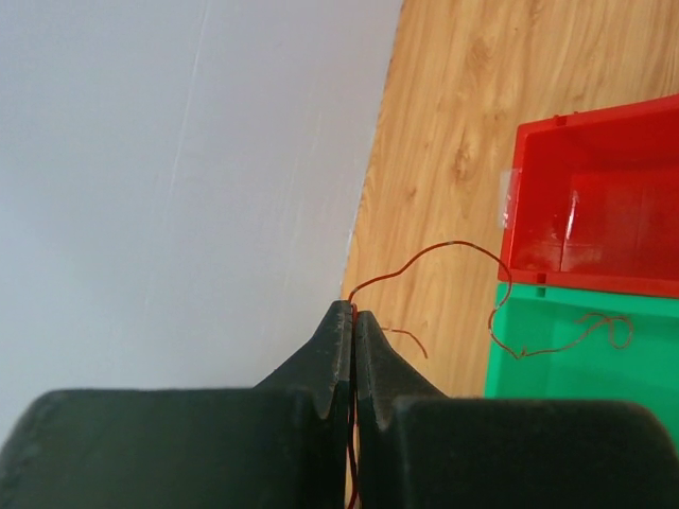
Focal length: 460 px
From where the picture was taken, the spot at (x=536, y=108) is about 42 centimetres away.
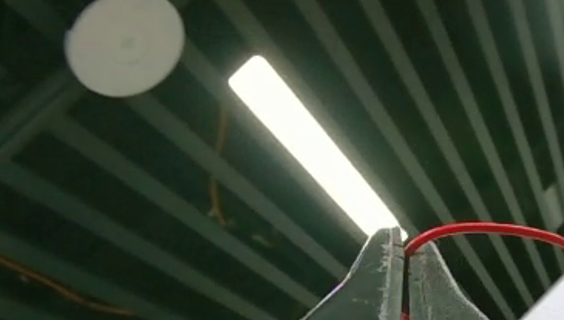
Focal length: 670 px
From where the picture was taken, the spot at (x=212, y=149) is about 180 centimetres away.
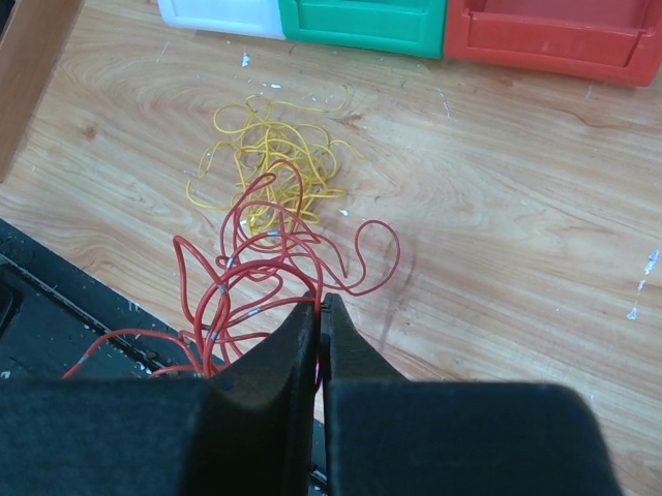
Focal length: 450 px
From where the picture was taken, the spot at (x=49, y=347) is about 40 centimetres away.
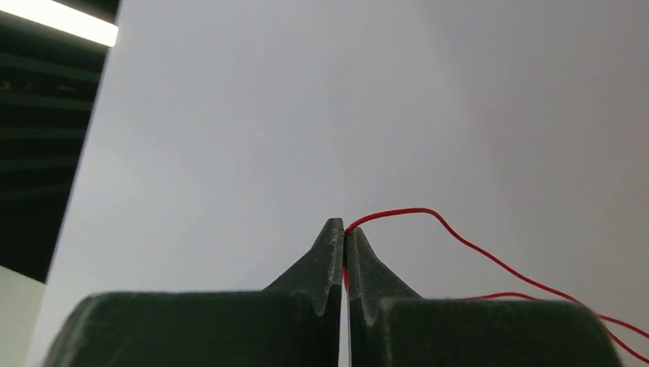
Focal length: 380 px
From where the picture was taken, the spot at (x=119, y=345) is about 3 centimetres away.
